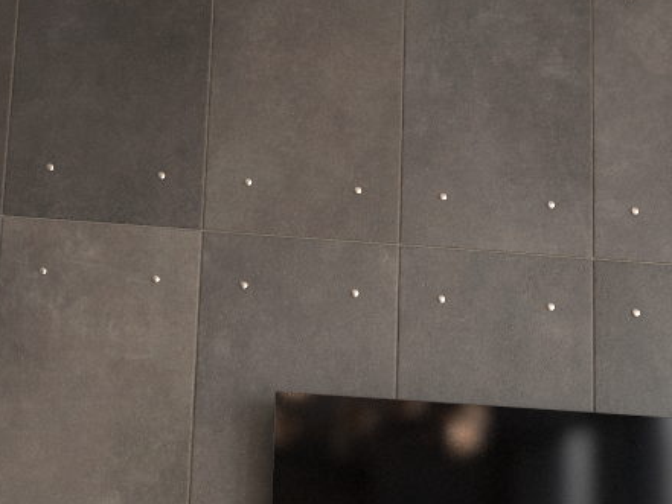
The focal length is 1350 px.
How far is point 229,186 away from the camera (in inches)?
158

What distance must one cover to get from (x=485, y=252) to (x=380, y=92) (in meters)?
0.58

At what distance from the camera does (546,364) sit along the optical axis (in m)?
4.04

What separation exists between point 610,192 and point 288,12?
1.11m

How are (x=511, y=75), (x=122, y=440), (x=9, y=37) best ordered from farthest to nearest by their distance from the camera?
1. (x=511, y=75)
2. (x=9, y=37)
3. (x=122, y=440)

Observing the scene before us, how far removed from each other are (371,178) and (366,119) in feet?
0.62

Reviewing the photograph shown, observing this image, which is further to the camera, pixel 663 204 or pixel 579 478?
pixel 663 204

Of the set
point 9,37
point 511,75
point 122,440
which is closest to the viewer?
point 122,440

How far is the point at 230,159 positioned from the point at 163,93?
11.1 inches

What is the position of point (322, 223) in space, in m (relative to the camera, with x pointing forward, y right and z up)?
(4.04, -0.04, 0.08)

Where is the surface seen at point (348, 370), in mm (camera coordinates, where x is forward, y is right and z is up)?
(3919, 36, -343)

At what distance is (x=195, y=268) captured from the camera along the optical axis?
3.92 meters

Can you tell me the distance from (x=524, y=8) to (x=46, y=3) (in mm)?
1463

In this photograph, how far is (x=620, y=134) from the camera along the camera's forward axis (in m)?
4.31

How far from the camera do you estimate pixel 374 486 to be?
3745 millimetres

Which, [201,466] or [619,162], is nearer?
[201,466]

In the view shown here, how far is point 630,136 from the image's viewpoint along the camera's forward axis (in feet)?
14.1

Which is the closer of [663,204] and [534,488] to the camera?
[534,488]

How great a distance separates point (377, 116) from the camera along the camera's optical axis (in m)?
4.17

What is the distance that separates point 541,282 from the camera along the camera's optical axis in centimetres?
412

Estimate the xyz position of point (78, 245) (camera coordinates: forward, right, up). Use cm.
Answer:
(388, -74, 2)

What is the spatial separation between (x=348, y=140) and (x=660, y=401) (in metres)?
1.20

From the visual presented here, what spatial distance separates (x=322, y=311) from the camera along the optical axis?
3.96 metres
